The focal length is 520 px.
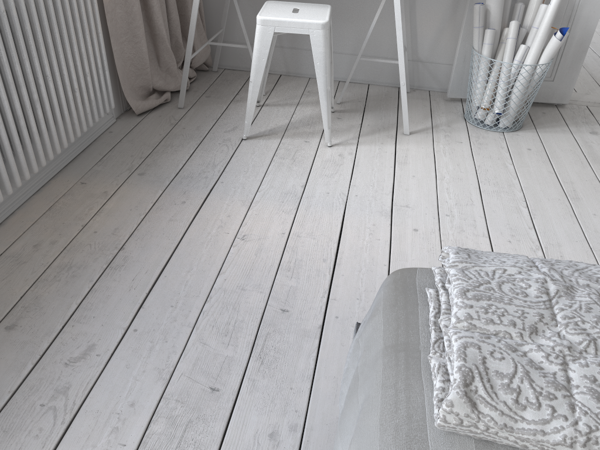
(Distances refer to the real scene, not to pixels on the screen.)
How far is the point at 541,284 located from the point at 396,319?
0.69ft

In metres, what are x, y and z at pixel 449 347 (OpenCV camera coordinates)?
(0.19, 0.16, 0.67)

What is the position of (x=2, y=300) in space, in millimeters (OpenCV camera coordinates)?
(-848, 220, 1481)

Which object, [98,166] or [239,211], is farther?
[98,166]

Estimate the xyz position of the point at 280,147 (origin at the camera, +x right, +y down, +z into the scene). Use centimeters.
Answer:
(-9, -34, 233)

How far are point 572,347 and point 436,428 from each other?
198 millimetres

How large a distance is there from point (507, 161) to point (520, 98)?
1.30 feet

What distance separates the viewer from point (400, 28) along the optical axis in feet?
7.30

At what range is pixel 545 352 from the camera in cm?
63

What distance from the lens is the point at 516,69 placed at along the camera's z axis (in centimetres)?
235

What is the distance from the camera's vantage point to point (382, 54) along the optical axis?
2.93 metres

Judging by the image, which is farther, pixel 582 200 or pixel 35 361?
pixel 582 200

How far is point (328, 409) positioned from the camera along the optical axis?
4.07 ft

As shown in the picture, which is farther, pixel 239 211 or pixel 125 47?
pixel 125 47

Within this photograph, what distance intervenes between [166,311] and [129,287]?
0.16 m

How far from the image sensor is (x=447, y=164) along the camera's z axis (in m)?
2.27

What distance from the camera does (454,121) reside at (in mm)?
2649

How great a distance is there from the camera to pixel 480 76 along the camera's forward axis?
2.47 meters

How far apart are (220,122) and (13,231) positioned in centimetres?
109

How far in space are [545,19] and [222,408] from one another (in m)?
2.20

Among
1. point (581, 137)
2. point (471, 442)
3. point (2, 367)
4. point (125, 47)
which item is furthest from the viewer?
point (581, 137)

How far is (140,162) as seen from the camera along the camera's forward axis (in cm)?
216

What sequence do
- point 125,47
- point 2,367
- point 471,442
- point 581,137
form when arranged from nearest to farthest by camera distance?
1. point 471,442
2. point 2,367
3. point 125,47
4. point 581,137
